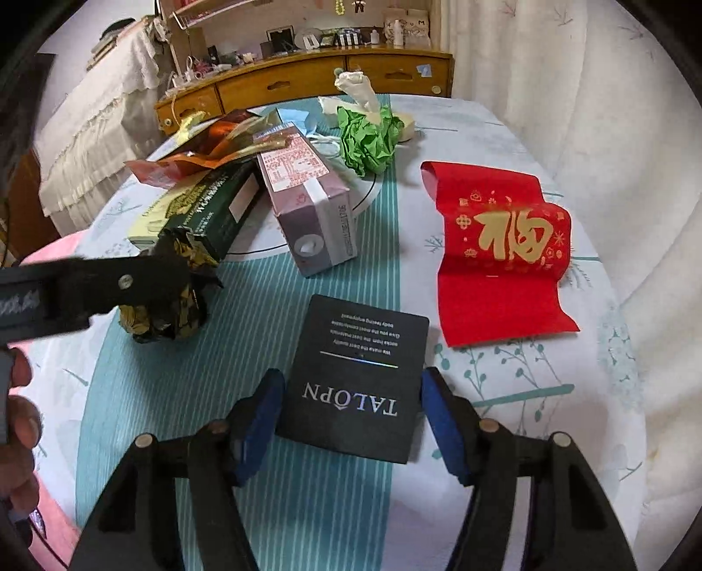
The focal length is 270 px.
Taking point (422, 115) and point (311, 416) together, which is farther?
point (422, 115)

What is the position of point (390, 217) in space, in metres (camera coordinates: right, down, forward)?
(0.028, -0.061, 0.187)

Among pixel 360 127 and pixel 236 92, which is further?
pixel 236 92

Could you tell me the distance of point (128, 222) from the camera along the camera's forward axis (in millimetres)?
237

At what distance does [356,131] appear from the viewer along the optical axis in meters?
0.196

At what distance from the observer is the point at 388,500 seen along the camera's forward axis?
0.312ft

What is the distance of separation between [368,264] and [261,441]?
0.390ft

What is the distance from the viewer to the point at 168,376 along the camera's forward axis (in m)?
0.133

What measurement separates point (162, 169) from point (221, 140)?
62 millimetres

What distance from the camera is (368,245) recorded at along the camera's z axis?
0.568 ft

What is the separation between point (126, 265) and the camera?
7.9 cm

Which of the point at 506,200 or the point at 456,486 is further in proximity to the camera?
the point at 506,200

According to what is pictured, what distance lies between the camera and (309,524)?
0.296 ft

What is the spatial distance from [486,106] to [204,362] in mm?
699

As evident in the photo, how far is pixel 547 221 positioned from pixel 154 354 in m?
0.260

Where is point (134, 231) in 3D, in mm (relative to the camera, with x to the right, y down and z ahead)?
(-183, -59, 164)

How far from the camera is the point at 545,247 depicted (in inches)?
4.90

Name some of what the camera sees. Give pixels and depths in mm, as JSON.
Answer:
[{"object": "desk", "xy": [307, 505], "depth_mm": 96}, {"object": "black card", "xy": [358, 378], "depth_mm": 117}]
